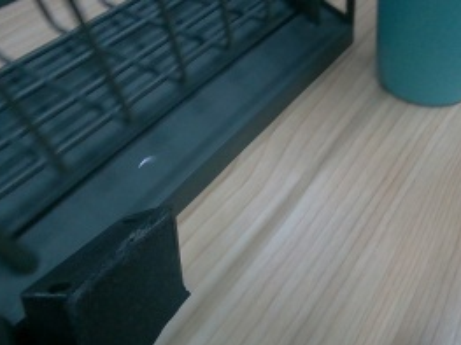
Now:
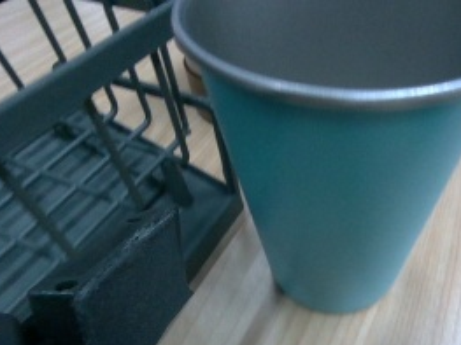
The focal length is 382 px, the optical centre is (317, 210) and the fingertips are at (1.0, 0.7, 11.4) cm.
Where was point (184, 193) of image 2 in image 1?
[316, 14]
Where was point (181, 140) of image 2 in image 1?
out of view
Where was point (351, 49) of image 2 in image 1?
out of view
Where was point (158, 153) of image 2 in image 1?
out of view
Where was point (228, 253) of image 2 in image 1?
[344, 65]
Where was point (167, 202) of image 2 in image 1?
[301, 20]
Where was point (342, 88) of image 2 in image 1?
out of view
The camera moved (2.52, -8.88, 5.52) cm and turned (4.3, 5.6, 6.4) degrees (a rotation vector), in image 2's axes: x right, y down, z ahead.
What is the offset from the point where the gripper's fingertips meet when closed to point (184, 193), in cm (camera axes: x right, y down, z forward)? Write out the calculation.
Same point in image 1: (316, 14)
Lens distortion: small
Corrected for the turn = (316, 14) rotated by (-4.3, -5.6, -6.4) degrees = (260, 51)
Disparity in y = 51 − 193 = -142 px
Pixels from centre = 51 − 210 = -159 px
Depth = (focal length × move down − pixels from centre × move ahead) ÷ disparity = (382 × (-8.88) − (-159) × 5.52) ÷ (-142) = (-3392.16 − (-877.68)) ÷ (-142) = -2514.48 ÷ (-142) = 17.7 cm
Right of the camera = (x − centre x) × depth ÷ focal length = (184 − 317) × 17.7 ÷ 382 = -6.2 cm
Down from the camera = (y − centre y) × depth ÷ focal length = (193 − 210) × 17.7 ÷ 382 = -0.8 cm
Offset = (right, down, depth) − fingertips = (-6.2, -0.8, 17.7) − (1.0, 0.7, 11.4) = (-7.2, -1.5, 6.3) cm
Would closing now pinch that exact spot? no
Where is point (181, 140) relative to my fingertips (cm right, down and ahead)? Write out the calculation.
Same point in image 1: out of view, so can't triangulate
Depth ≈ 16.1 cm
Right of the camera = (x − centre x) × depth ÷ focal length = (181 − 317) × 16.1 ÷ 382 = -5.7 cm
Down from the camera = (y − centre y) × depth ÷ focal length = (140 − 210) × 16.1 ÷ 382 = -3.0 cm
Offset = (right, down, depth) − fingertips = (-5.7, -3.0, 16.1) − (1.0, 0.7, 11.4) = (-6.7, -3.7, 4.7) cm
Would closing now pinch that exact spot? no
